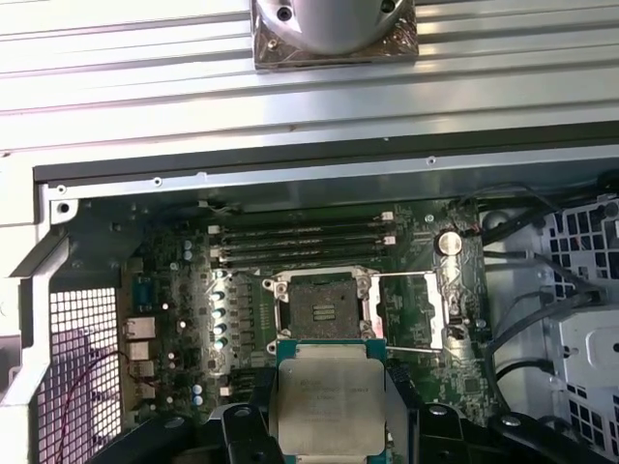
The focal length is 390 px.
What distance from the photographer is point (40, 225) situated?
0.196 meters

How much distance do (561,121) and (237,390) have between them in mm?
380

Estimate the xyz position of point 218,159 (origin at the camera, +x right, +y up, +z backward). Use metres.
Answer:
(-0.045, 0.039, -0.193)

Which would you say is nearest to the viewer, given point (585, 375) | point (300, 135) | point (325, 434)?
point (325, 434)

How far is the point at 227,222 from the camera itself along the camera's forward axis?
33.7 centimetres

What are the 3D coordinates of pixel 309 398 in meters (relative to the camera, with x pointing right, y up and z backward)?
(0.001, -0.067, -0.158)

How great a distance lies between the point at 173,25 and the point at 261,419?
0.399 m

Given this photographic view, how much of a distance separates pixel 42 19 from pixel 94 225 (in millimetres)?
281

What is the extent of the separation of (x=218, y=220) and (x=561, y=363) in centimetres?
27.8

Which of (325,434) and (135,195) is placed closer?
(325,434)

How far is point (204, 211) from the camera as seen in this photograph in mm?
321

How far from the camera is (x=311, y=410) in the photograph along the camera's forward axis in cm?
15.7

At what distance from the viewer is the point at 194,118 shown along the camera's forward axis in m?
0.373

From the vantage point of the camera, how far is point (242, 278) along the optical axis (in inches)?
13.25

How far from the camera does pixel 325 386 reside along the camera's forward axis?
0.158m

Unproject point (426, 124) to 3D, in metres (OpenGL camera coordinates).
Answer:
(0.113, 0.107, -0.364)

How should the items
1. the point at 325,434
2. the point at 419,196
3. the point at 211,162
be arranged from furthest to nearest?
the point at 419,196
the point at 211,162
the point at 325,434

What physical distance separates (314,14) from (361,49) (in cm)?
6.1

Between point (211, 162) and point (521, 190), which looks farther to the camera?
point (521, 190)

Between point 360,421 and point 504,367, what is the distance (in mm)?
242

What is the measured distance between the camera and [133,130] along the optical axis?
372mm

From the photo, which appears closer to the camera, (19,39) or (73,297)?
(73,297)

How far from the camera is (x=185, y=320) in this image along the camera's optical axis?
333 mm
